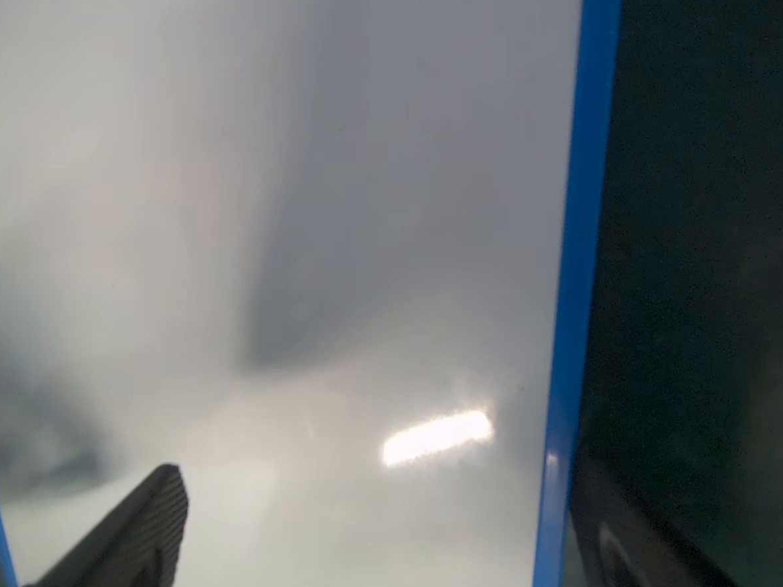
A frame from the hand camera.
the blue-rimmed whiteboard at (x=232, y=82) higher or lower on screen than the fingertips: higher
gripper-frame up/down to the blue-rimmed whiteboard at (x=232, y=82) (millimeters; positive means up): 73
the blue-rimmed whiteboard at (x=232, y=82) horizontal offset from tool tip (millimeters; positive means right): -32
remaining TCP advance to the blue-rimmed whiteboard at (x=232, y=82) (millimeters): 46
